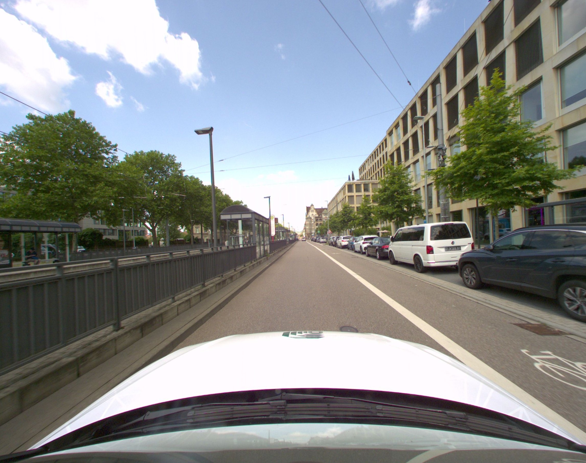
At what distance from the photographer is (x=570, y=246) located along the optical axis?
4.33 meters

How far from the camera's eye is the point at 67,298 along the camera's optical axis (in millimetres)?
2718

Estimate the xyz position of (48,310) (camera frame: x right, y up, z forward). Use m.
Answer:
(-2.40, -0.77, 2.50)

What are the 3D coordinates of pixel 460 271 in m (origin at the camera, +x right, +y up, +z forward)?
(4.97, -1.18, 7.20)

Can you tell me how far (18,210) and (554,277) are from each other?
3621 cm

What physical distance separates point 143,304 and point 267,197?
1735 cm

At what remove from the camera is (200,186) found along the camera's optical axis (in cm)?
4925

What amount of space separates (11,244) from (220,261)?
1647cm

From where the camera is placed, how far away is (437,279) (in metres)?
8.21

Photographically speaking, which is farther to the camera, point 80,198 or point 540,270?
point 80,198

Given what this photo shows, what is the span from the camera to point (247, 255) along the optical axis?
11.1m

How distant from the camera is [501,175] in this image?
36.4 feet

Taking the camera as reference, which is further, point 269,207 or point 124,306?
point 269,207

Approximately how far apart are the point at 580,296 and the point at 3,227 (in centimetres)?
2218

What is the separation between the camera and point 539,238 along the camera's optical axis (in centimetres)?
501

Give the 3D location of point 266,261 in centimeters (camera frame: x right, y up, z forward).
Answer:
(-155, -182, 1497)

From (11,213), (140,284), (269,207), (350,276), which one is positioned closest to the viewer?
(140,284)

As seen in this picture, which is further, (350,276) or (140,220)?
(140,220)

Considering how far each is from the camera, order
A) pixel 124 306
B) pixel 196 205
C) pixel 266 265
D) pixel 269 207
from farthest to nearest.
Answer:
pixel 196 205 > pixel 269 207 > pixel 266 265 > pixel 124 306

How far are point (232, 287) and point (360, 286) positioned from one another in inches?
152

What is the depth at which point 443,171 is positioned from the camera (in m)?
12.4

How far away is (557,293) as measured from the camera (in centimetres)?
441

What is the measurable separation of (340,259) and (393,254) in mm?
5128
